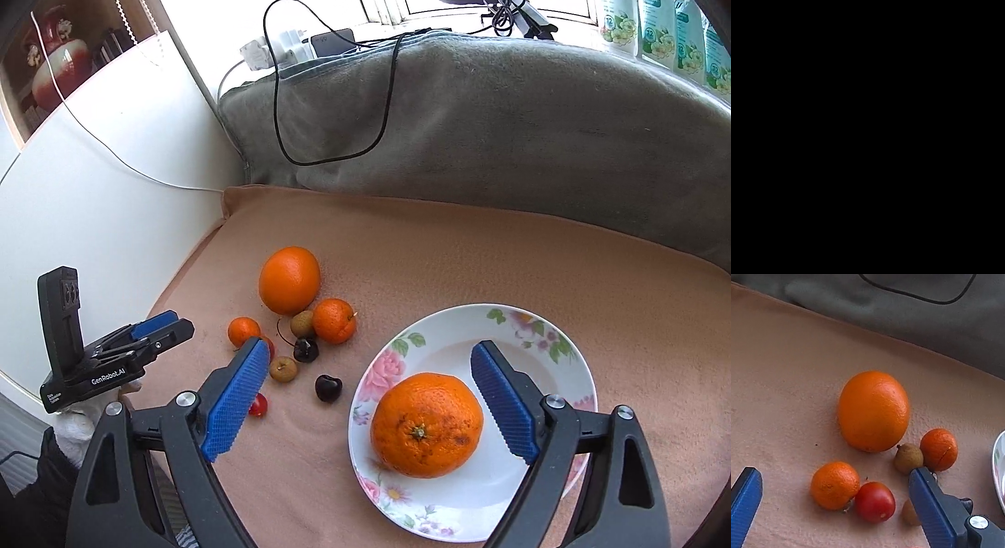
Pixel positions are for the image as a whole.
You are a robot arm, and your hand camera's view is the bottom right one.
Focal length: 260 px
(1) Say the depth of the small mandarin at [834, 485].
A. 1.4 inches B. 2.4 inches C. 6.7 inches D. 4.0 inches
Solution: C
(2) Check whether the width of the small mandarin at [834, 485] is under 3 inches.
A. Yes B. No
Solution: A
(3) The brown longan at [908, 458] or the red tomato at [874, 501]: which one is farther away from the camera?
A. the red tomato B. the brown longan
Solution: B
